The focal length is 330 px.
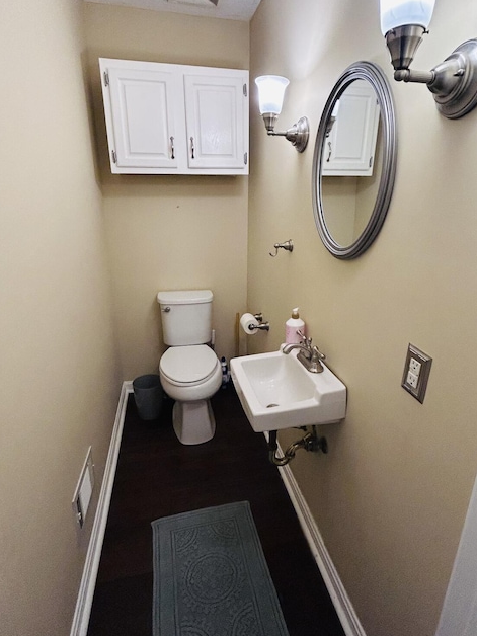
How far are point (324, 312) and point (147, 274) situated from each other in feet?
4.83

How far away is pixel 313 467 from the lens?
1.49 m

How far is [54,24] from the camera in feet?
4.07

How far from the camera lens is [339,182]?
1091 millimetres

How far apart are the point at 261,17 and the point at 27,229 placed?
176 centimetres

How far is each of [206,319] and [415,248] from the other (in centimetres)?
173

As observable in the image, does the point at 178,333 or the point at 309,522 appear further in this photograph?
the point at 178,333

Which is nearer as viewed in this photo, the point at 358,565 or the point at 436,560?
the point at 436,560

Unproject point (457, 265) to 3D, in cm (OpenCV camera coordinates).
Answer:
(46, -11, 67)

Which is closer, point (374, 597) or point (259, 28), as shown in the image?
point (374, 597)

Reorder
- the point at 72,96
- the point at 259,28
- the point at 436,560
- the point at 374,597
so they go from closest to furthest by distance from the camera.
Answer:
the point at 436,560 < the point at 374,597 < the point at 72,96 < the point at 259,28

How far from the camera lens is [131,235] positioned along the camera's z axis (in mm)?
2226

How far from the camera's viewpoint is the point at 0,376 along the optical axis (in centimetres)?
77

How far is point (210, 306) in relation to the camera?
93.0 inches

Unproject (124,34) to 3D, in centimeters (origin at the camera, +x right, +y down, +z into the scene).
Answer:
(-67, -166, 185)

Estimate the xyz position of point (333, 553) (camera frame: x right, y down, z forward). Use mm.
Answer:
(376, 916, 1345)

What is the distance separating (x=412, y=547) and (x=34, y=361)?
1133mm

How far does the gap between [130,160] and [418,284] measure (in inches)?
69.1

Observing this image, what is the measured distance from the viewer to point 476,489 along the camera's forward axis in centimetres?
66

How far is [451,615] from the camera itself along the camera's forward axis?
0.76 meters

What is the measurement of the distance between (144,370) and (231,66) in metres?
2.20

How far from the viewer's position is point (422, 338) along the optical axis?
2.57 feet

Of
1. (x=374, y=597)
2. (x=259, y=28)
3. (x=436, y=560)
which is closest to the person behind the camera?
(x=436, y=560)
